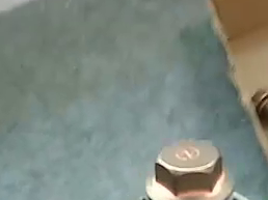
Give the depth of the surface at x=12, y=192 relative to the camera. [inches]
Answer:
14.2 in.
From where this photo was taken, how far away is the copper-coloured bolt near x=188, y=175, in inches?
Answer:
4.4 in.
Can you tell if the grey carpet near x=20, y=150 is more than 7 in away from the camera?
Answer:
Yes.
